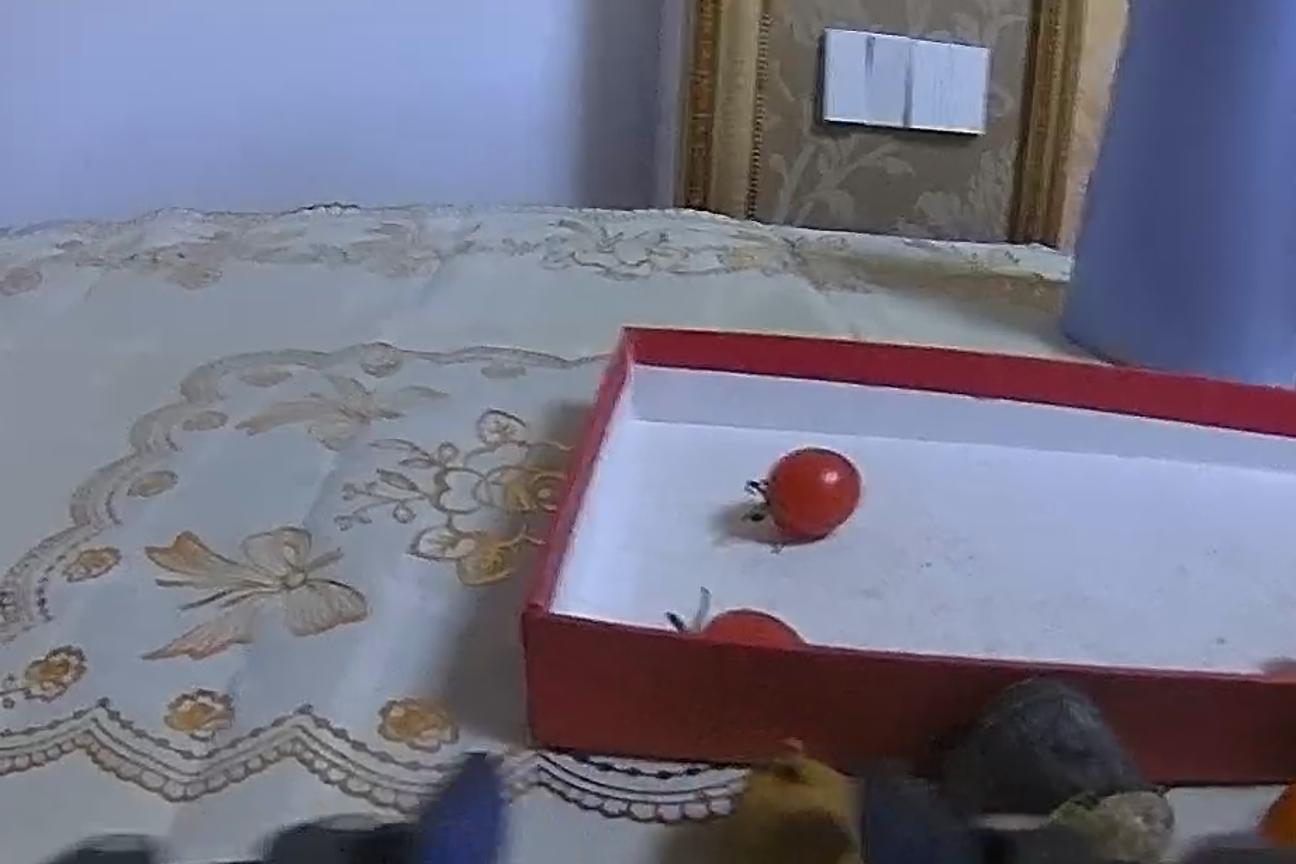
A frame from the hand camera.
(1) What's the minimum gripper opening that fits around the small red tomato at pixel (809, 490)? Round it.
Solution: 0.03 m
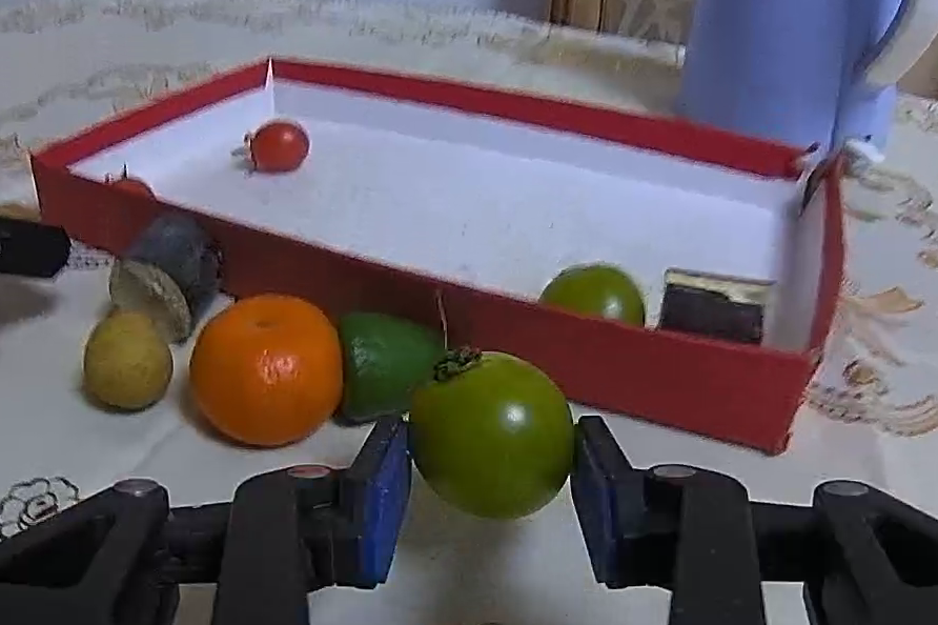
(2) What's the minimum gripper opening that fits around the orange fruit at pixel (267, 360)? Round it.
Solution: 0.04 m
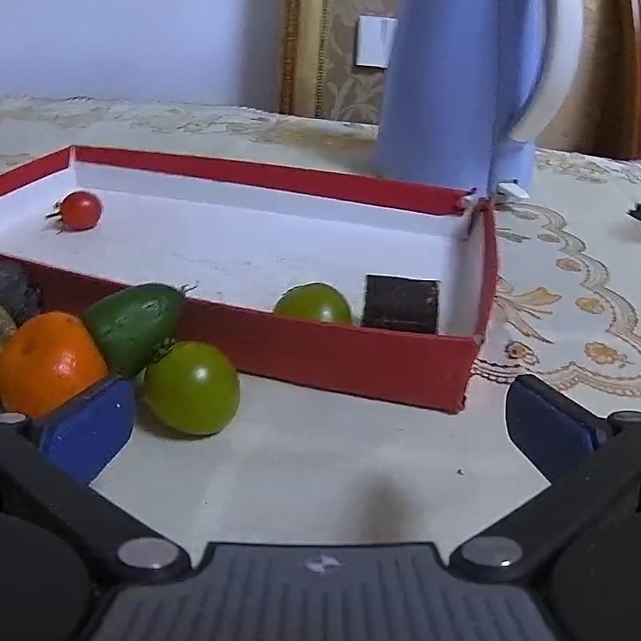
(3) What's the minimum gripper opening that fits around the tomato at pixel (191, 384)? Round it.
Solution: 0.03 m
